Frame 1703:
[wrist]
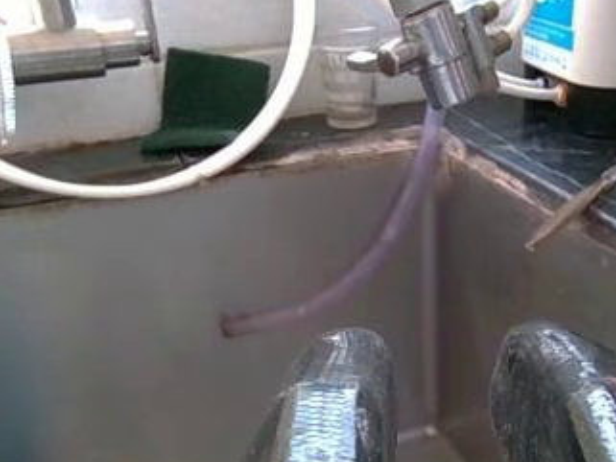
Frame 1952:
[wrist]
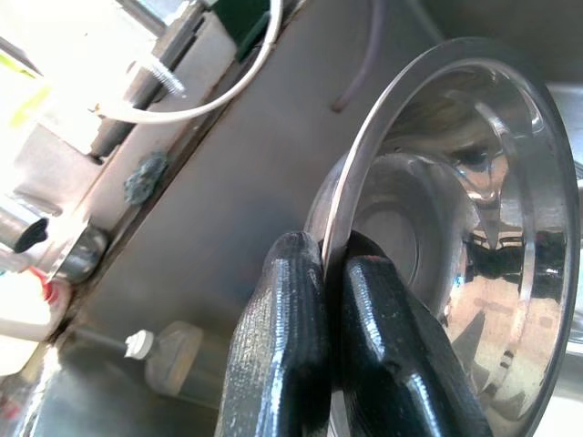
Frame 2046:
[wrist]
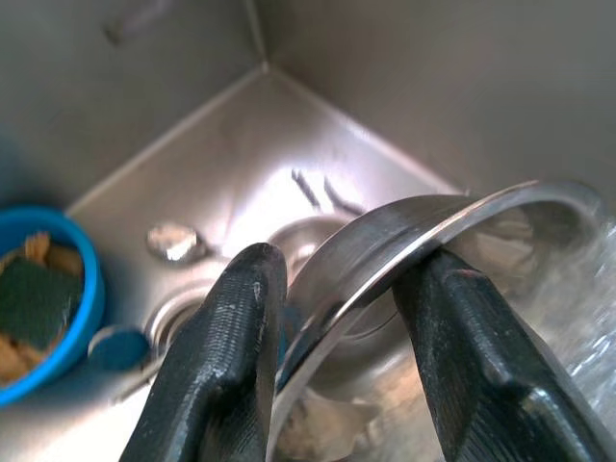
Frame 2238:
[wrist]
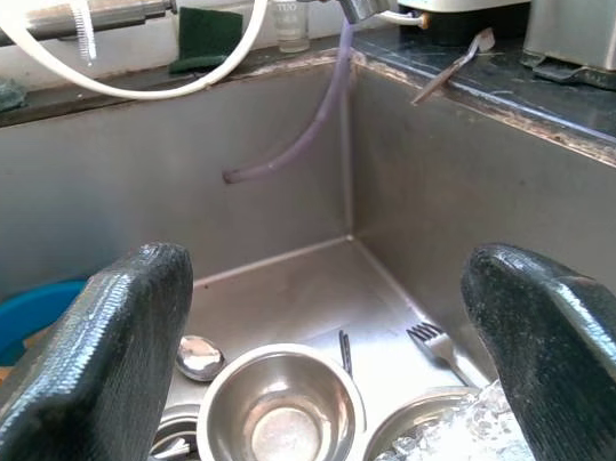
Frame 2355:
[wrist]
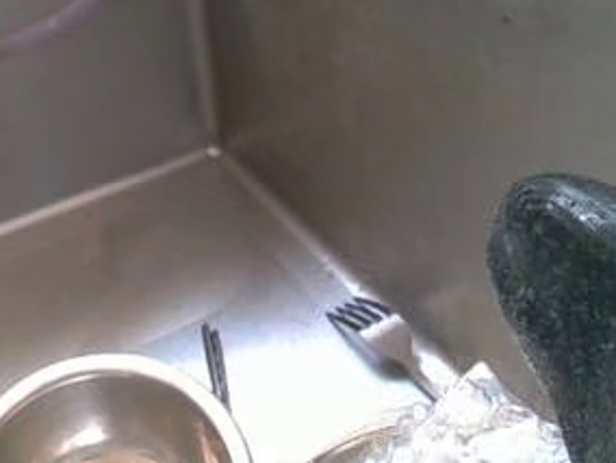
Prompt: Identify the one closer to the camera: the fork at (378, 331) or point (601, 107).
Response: point (601, 107)

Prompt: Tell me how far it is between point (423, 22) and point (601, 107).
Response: 8.4 centimeters

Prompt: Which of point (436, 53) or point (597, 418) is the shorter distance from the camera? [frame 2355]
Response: point (597, 418)

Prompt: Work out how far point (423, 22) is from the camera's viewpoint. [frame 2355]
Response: 34.3 centimeters

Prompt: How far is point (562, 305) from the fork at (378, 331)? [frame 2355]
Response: 35.7 centimeters

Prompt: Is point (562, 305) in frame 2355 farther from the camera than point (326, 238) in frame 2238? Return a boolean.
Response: false

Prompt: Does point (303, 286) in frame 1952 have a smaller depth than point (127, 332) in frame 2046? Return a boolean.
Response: true

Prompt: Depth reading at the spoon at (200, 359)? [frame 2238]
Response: 43.3 centimeters

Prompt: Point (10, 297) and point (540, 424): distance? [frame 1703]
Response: 42.0 centimeters

